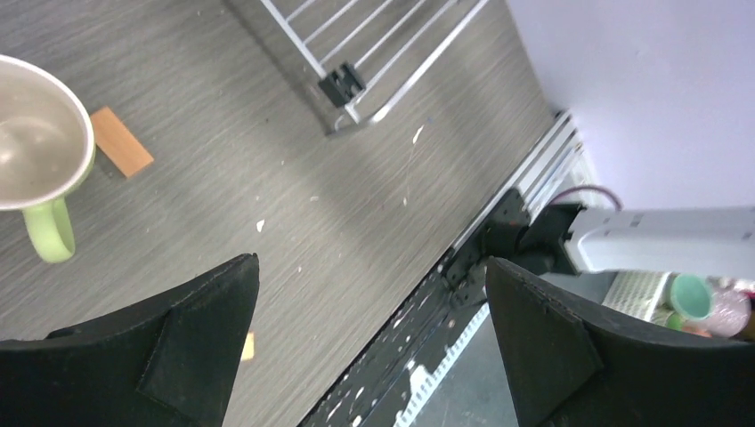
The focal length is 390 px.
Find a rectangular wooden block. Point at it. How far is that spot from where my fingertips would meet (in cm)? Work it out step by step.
Where the fingertips would meet: at (370, 262), depth: about 14.9 cm
Rectangular wooden block: at (126, 153), depth: about 29.6 cm
Forward = object depth - fingertip depth = 29.6 - 14.9 = 14.7 cm
Right of the fingertips: about -19.2 cm
Down from the fingertips: about -6.6 cm
Distance = sqrt(forward^2 + right^2 + down^2) = sqrt(14.7^2 + (-19.2)^2 + (-6.6)^2) = 25.1 cm
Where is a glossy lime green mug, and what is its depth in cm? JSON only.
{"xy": [45, 124], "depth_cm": 28.4}
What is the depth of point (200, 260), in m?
0.351
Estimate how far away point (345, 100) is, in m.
0.342
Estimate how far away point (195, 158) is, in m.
0.346
